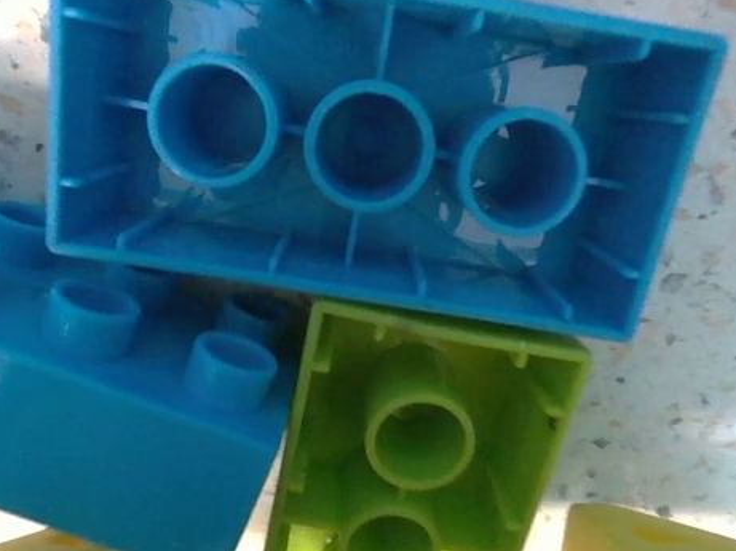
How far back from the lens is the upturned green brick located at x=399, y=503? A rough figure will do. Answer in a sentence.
Seen from the camera, the upturned green brick located at x=399, y=503 lies at a depth of 8 cm.
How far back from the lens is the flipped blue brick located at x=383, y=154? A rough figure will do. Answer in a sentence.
Seen from the camera, the flipped blue brick located at x=383, y=154 lies at a depth of 8 cm.
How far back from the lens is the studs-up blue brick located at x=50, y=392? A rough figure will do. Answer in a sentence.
Seen from the camera, the studs-up blue brick located at x=50, y=392 lies at a depth of 6 cm.
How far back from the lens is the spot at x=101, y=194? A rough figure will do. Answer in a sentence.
Seen from the camera, the spot at x=101, y=194 lies at a depth of 7 cm.
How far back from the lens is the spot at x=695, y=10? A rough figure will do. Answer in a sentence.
Seen from the camera, the spot at x=695, y=10 lies at a depth of 8 cm.
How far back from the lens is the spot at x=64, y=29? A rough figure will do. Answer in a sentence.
Seen from the camera, the spot at x=64, y=29 lies at a depth of 6 cm.
